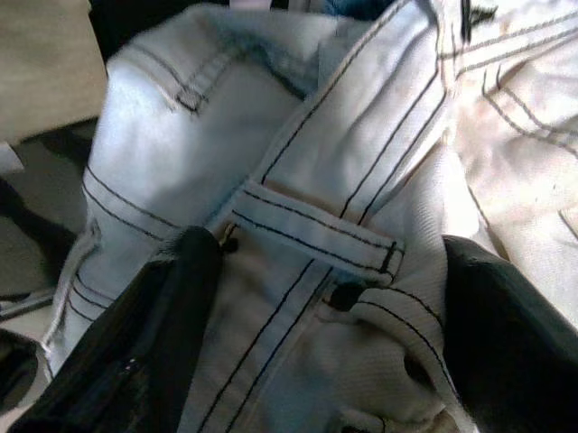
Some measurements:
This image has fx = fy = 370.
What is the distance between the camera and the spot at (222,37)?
115 mm
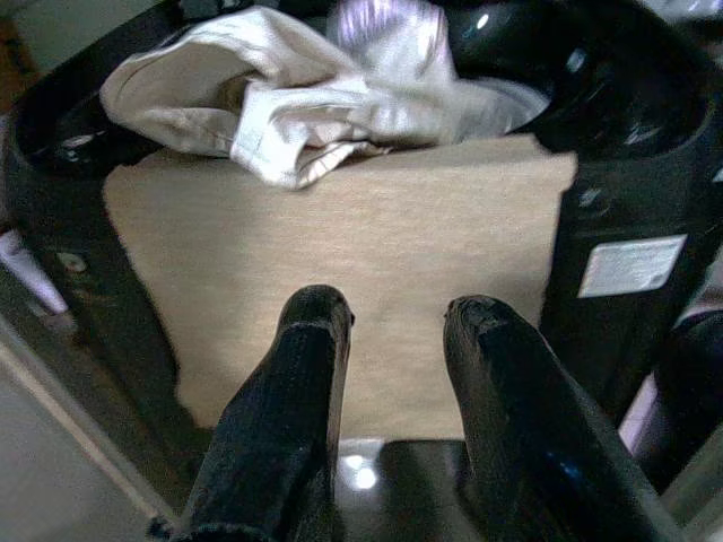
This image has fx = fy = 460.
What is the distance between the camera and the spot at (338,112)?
280 mm
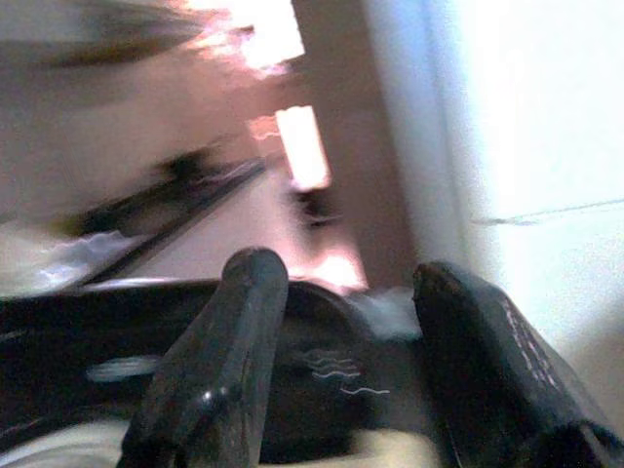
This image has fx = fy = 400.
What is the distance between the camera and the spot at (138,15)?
976 mm
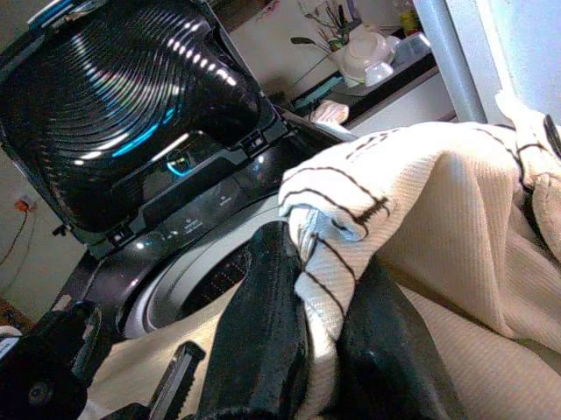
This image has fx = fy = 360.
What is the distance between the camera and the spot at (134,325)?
576 mm
